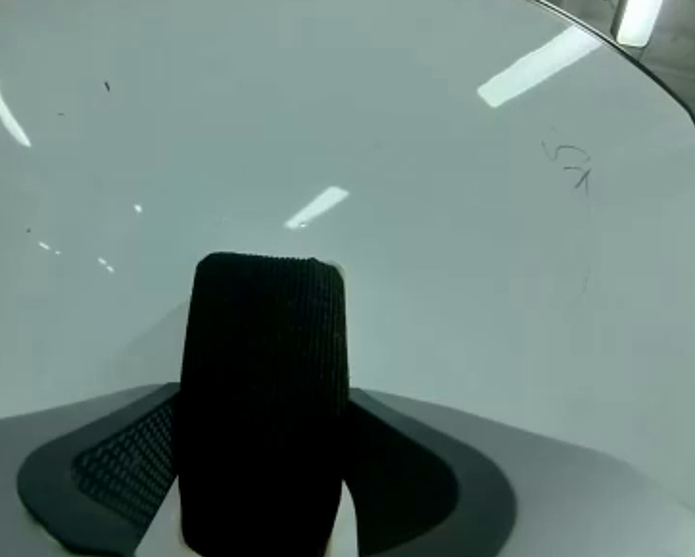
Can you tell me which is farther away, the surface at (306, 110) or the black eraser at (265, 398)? the surface at (306, 110)
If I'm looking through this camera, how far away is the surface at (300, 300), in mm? 90 mm
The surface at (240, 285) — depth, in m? 0.088 m
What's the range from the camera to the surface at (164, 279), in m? 0.109 m
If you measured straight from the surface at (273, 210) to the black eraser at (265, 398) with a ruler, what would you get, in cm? 8.0 cm
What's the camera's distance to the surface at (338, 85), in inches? 5.7 in
